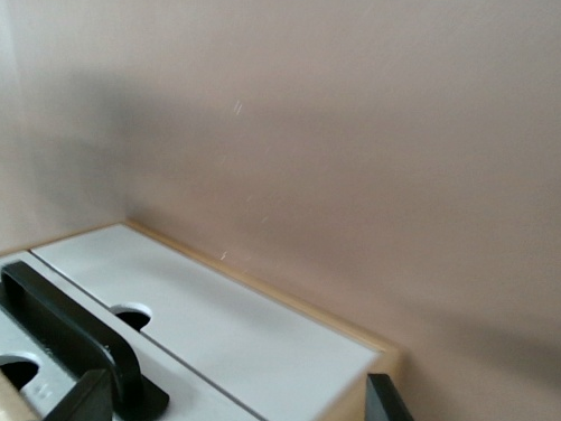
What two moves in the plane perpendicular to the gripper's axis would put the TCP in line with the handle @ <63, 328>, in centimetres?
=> left: 12.3 cm, down: 2.1 cm
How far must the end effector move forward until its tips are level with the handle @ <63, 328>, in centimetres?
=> 11.5 cm
